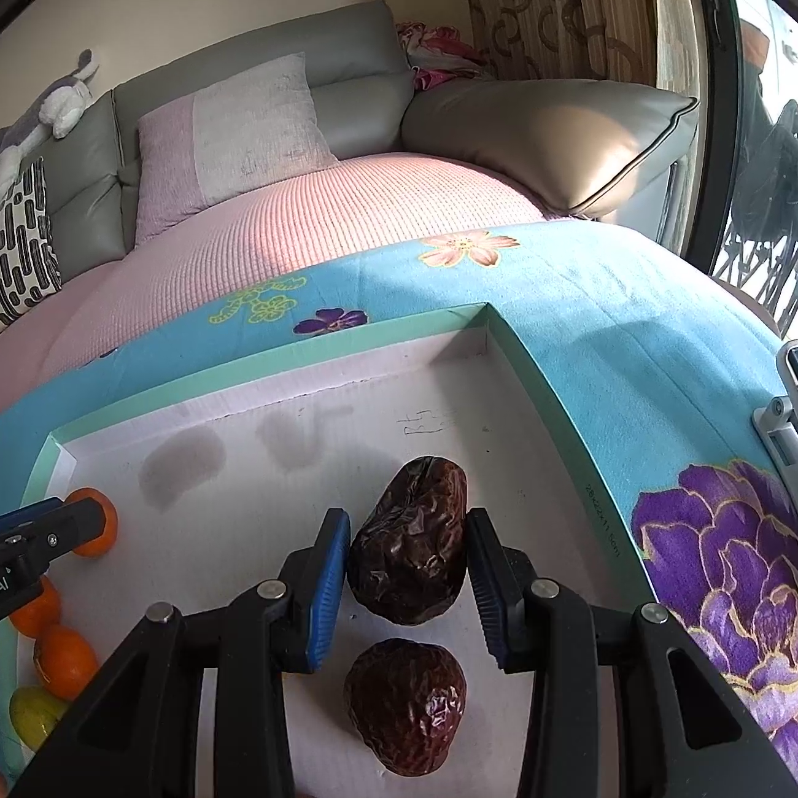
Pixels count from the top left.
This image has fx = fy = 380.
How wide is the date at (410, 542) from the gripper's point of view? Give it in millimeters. 32 mm.
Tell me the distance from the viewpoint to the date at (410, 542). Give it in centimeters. 10 cm.
